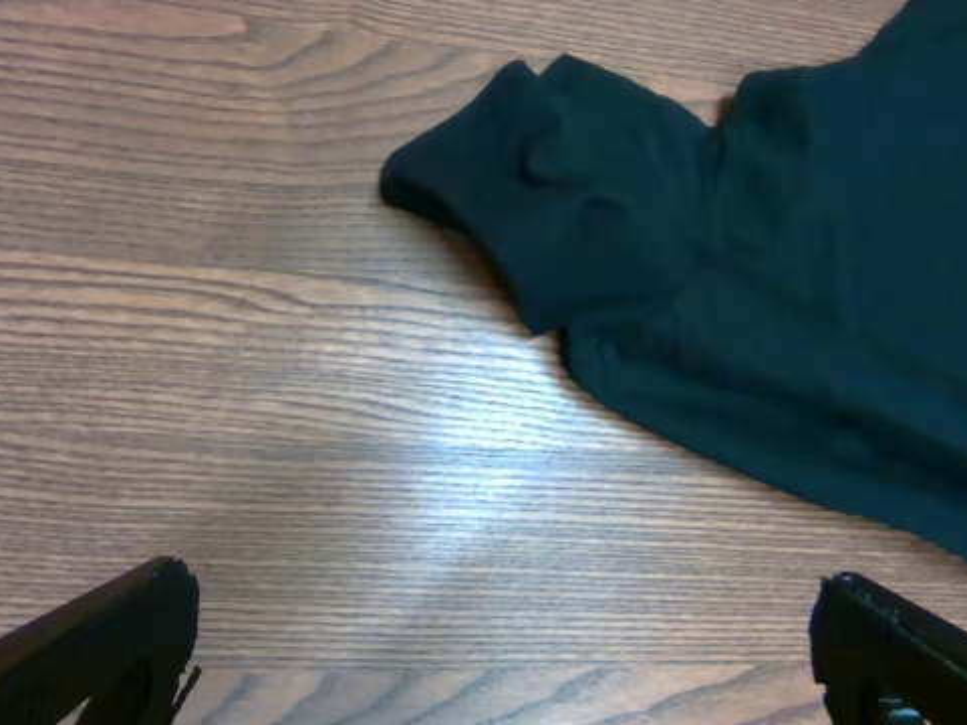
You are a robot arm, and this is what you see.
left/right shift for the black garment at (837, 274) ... 17 centimeters right
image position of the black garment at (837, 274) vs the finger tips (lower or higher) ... higher
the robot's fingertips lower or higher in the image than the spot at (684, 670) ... higher
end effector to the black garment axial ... 24 centimeters
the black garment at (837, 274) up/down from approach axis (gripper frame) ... 3 centimeters down
